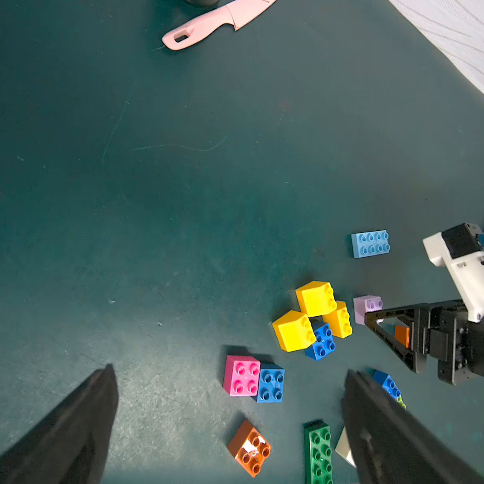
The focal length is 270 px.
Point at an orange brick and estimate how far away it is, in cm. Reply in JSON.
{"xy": [249, 447], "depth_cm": 27.2}
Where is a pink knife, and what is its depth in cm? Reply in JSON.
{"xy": [193, 29], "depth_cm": 29.5}
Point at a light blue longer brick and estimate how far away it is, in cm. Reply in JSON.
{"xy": [370, 243], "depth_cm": 37.9}
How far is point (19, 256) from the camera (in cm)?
22.1
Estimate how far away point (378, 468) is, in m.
0.080
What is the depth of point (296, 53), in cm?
36.3
